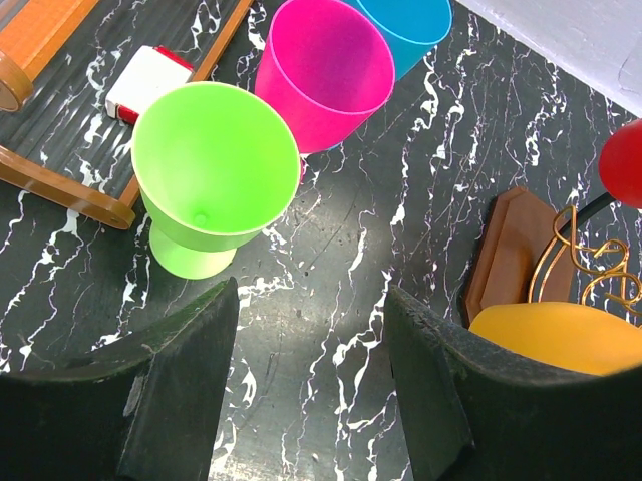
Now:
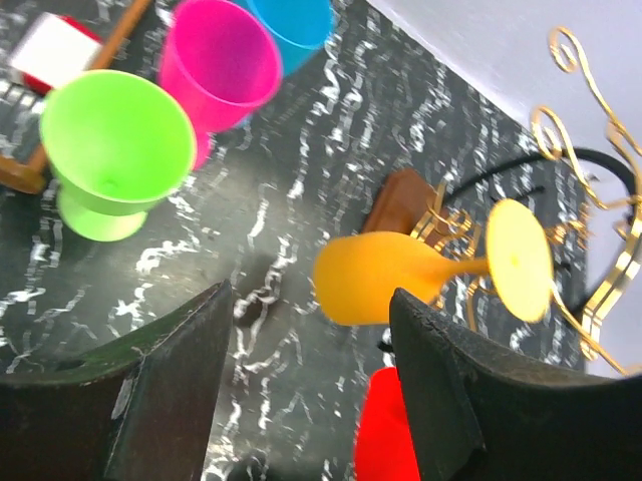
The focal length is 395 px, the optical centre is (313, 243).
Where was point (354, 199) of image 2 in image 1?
[462, 224]
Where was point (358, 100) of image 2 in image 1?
[461, 113]
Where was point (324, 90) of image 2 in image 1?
[425, 105]
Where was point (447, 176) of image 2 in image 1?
[573, 194]
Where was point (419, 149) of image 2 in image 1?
[535, 163]
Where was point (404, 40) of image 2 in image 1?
[509, 44]
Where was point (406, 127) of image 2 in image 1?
[519, 139]
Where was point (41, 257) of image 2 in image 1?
[132, 297]
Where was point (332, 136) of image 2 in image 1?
[436, 154]
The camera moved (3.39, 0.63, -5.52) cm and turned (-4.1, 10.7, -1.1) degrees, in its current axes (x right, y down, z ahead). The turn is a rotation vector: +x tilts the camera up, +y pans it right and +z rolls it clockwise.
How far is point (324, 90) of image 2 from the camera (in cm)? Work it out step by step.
Same point in image 1: (425, 105)
Lens distortion: small
Corrected for the turn = (425, 105) rotated by (4.1, -10.7, 1.1) degrees = (353, 79)
Parallax in x = 353 − 324 = 29 px
Pixels from centre = 353 − 313 = 40 px
Depth = (focal length × move right − pixels from centre × move ahead) / parallax = (395 × 3.39 − 40 × (-5.52)) / 29 = (1339.05 − (-220.8)) / 29 = 1559.85 / 29 = 53.8 cm
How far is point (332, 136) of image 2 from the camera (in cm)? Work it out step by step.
Same point in image 1: (436, 154)
Lens distortion: small
Corrected for the turn = (436, 154) rotated by (4.1, -10.7, 1.1) degrees = (362, 130)
Parallax in x = 362 − 332 = 30 px
Pixels from centre = 362 − 313 = 49 px
Depth = (focal length × move right − pixels from centre × move ahead) / parallax = (395 × 3.39 − 49 × (-5.52)) / 30 = (1339.05 − (-270.48)) / 30 = 1609.53 / 30 = 53.7 cm
